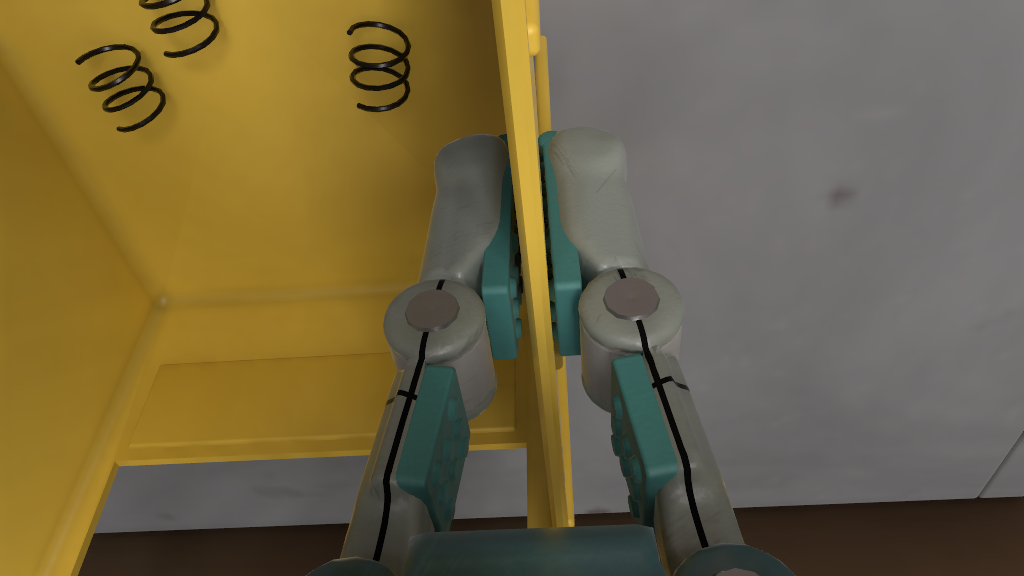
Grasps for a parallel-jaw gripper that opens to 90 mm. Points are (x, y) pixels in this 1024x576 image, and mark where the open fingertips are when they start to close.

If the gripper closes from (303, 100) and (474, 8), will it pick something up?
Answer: Yes

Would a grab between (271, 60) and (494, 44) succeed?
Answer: Yes

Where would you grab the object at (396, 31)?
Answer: [[308, 47], [454, 60]]

